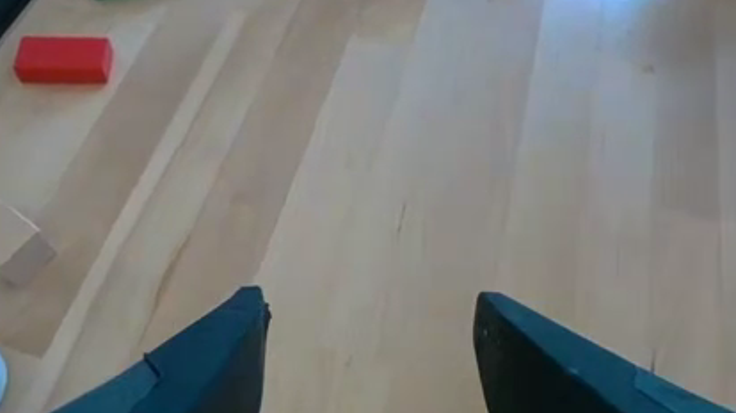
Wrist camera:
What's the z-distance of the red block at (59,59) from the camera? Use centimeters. 39.7
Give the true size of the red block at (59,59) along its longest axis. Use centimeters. 6.3
